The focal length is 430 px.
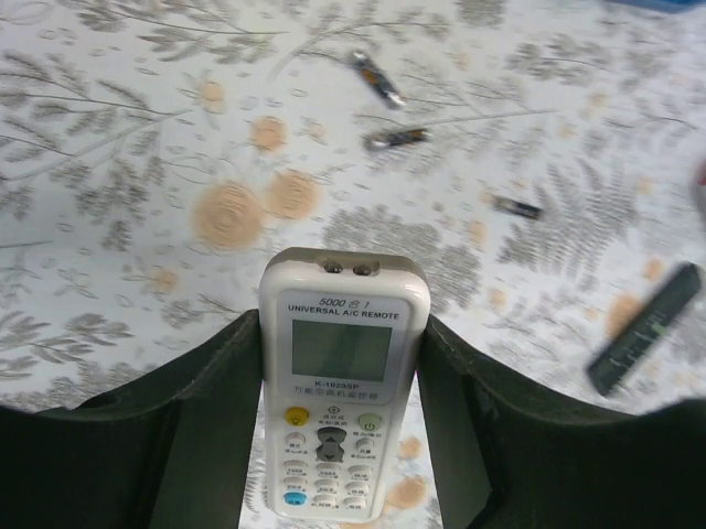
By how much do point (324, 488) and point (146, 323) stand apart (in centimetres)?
14.4

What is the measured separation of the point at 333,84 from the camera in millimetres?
264

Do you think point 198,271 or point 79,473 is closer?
point 79,473

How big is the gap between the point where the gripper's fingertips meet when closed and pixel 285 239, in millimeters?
131

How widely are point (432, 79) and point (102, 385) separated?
0.918 feet

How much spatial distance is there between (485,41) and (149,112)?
22.6 cm

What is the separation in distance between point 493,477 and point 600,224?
0.36 metres

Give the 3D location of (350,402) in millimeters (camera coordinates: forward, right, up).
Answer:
(142, 2, -44)

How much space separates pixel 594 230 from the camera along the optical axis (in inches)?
14.38

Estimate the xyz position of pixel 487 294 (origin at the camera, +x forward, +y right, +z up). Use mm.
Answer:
(335, 111, -20)

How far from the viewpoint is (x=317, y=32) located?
0.26 metres

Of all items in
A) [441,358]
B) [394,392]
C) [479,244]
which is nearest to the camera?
[441,358]

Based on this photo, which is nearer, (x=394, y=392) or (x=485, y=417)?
(x=485, y=417)

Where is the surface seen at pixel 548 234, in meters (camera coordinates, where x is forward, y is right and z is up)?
(0.348, 0.165, 0.028)

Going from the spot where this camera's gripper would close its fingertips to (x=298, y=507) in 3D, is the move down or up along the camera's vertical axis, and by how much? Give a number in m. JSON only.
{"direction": "down", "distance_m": 0.081}

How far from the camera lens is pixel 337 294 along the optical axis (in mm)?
120

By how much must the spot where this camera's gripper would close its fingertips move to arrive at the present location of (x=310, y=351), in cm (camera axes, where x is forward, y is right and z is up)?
(-1.8, -0.9, -0.7)

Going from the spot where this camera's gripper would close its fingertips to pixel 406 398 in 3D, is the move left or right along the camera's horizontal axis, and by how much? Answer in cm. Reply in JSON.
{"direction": "right", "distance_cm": 2.2}

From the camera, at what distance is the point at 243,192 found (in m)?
0.26

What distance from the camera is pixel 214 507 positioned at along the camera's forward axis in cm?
9.3

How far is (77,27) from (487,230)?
28.1 cm

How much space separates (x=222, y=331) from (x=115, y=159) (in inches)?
6.23

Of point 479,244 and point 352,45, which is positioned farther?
point 479,244

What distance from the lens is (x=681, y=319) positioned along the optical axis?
0.43 meters

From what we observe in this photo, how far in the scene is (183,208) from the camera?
246mm

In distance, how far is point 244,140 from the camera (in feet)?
0.82

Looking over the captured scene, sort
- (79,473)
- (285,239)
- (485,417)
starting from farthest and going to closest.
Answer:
(285,239)
(485,417)
(79,473)
